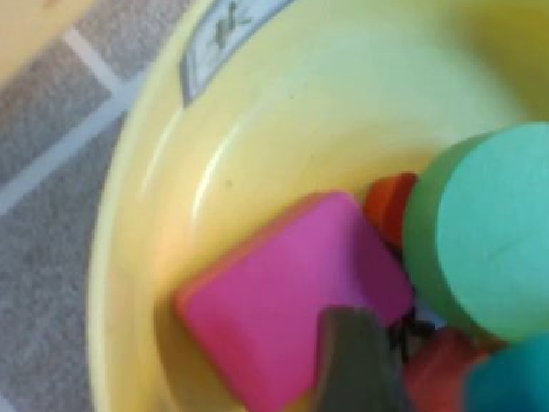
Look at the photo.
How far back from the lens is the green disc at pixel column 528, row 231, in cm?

About 14.0cm.

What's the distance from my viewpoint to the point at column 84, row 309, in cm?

About 14.8cm.

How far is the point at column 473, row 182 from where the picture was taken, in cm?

About 13.9cm.

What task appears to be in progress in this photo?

Picking or placing blocks in a bowl

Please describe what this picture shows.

A close-up view shows a yellow bowl holding a pink block, a round green piece and other red and blue-green objects, with a blurry dark object at the lower edge and a grey surface with pale lines beneath the bowl.

